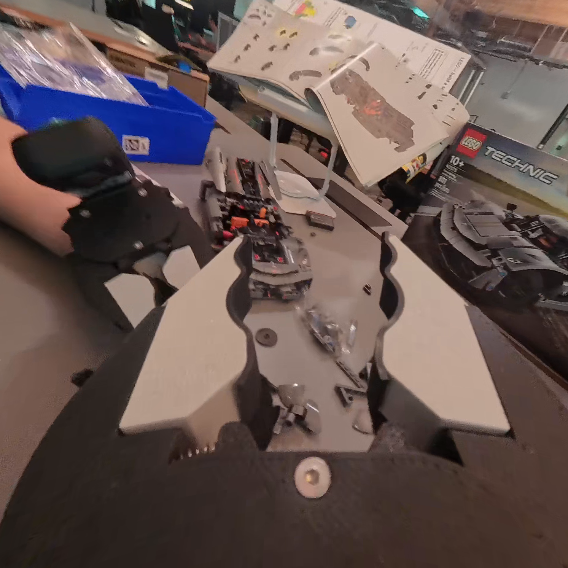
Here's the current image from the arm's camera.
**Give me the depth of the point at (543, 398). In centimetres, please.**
Close to 6.2 cm.

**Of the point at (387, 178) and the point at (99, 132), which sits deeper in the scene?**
The point at (387, 178), I'd say.

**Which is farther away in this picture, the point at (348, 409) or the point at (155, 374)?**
The farther one is the point at (348, 409).

